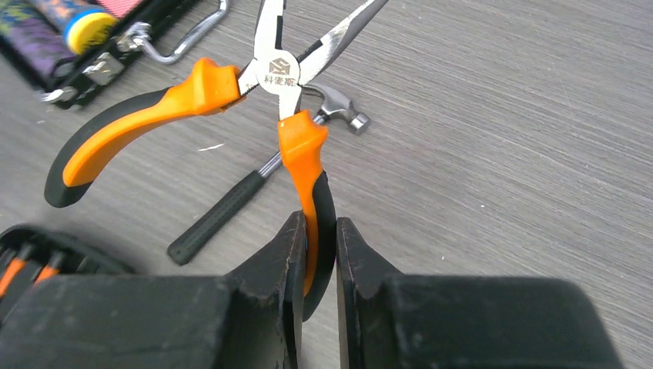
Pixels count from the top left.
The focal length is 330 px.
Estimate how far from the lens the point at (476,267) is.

The point at (476,267) lies at roughly 0.280 meters from the camera.

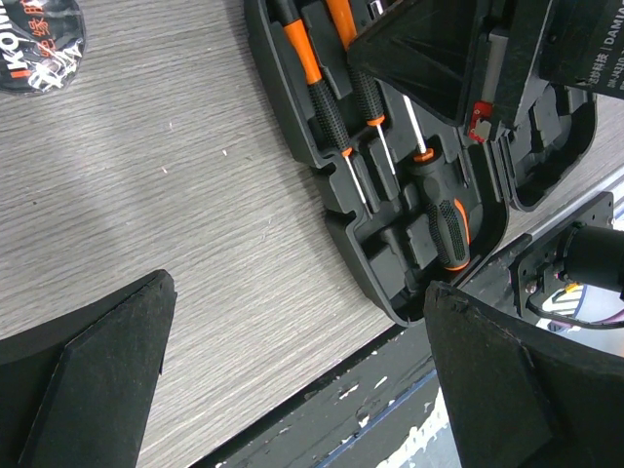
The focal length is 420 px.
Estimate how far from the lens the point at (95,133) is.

The point at (95,133) lies at roughly 0.197 meters from the camera.

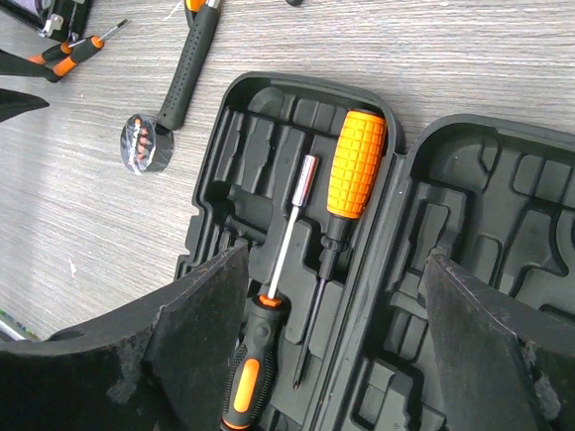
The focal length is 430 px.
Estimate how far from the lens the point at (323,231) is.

The point at (323,231) lies at roughly 0.278 meters from the camera.

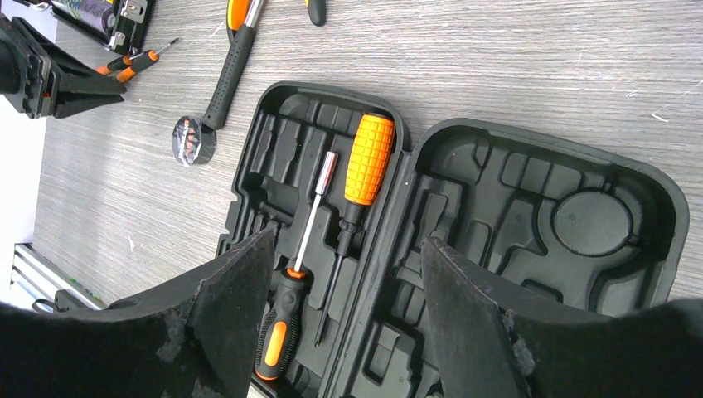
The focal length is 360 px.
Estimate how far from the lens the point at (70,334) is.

The point at (70,334) lies at roughly 0.045 meters from the camera.

